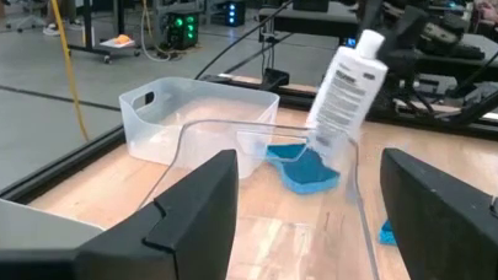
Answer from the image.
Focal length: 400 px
**Which side of the small white bottle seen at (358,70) are the jaws on in the picture, left or right?**
left

**Does the gripper move away from the wavy blue sponge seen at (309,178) when it travels right?**
no

**Which direction on screen, down or up, brings the small white bottle to the wavy blue sponge?**
down

**Would the fingertips undershoot the level of the small white bottle were the gripper moved 20 centimetres forward along its axis?**
yes

